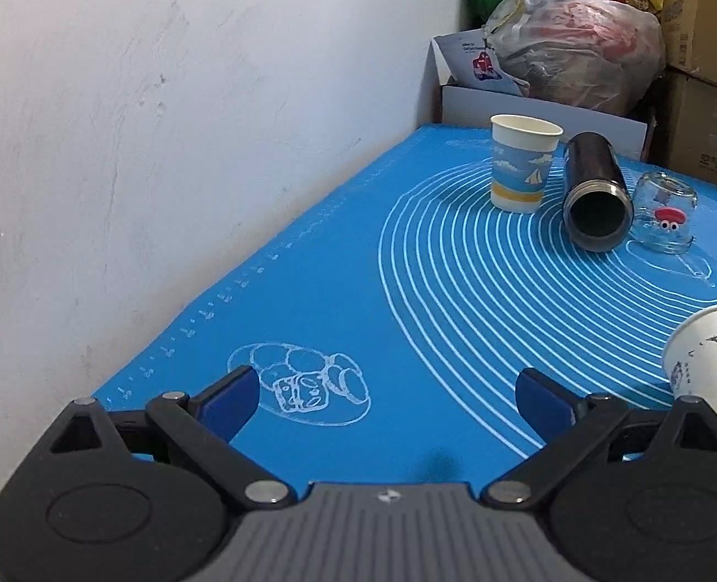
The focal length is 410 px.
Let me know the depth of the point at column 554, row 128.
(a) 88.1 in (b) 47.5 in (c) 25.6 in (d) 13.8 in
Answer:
d
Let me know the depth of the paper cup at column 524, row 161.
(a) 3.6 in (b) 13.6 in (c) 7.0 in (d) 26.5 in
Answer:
b
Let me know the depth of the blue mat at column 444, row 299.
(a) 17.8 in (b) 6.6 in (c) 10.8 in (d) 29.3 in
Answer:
c
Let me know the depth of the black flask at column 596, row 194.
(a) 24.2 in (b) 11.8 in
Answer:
b
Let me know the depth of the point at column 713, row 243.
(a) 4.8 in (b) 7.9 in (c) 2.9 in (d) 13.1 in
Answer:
d
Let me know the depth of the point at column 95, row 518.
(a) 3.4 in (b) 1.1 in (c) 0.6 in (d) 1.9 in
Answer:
d
